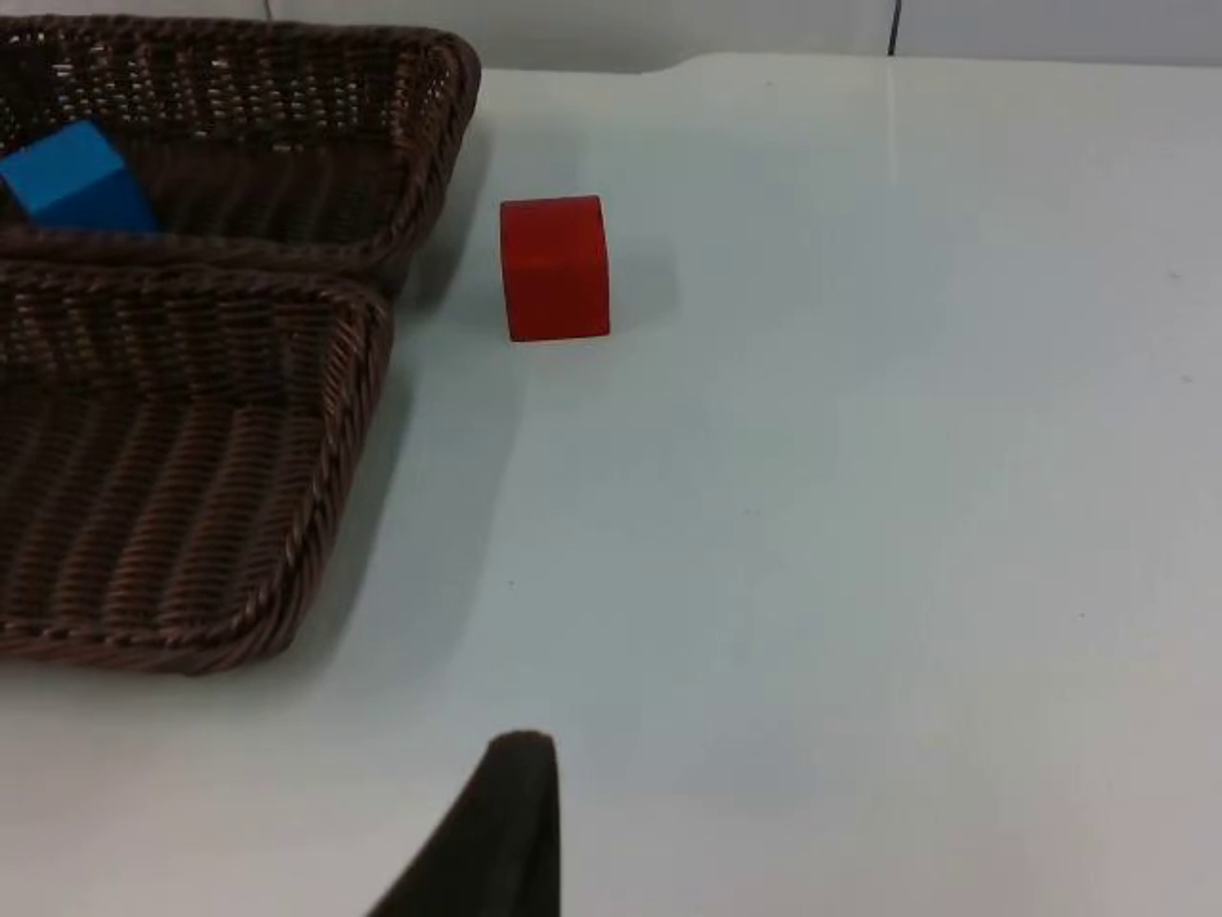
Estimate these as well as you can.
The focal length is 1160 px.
How wide does the red cube at column 554, row 243 measure? Measure in millimetres. Tell me briefly.
The width of the red cube at column 554, row 243 is 49 millimetres.

